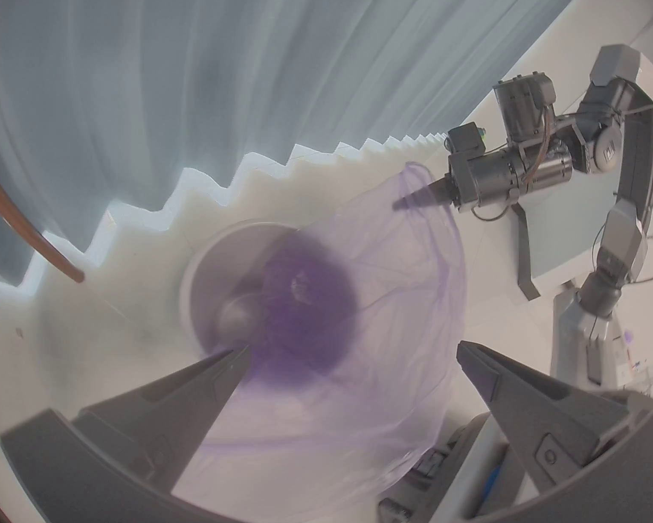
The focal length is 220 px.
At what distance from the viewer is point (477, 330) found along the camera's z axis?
70.8cm

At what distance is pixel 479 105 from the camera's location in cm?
132.3

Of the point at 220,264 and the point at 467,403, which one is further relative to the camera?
the point at 467,403

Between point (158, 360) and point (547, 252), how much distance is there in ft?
5.669

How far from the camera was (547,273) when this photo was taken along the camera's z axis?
2.756 feet

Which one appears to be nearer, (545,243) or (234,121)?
(234,121)

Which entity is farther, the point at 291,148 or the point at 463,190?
the point at 291,148

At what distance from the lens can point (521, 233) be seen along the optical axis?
4.380 feet

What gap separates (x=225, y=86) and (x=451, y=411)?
979mm

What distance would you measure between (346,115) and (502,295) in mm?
1060

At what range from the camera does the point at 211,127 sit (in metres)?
0.404

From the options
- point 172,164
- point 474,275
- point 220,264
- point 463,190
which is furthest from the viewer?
point 474,275

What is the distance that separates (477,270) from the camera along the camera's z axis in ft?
2.883

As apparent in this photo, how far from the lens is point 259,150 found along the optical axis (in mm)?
621

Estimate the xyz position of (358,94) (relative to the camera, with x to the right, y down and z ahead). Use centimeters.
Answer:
(9.4, -53.2, 58.7)

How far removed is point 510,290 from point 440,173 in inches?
31.24

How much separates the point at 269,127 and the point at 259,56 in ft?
0.959

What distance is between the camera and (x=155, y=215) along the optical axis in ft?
1.522

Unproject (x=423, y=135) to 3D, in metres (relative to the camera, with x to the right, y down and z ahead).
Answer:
(0.650, -0.848, 1.261)

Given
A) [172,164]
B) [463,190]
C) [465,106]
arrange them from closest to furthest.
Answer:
1. [463,190]
2. [172,164]
3. [465,106]

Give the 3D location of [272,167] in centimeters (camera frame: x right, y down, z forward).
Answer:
(-18.6, -30.9, 69.5)

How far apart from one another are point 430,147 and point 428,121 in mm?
264

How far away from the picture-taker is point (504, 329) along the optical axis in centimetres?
77.0
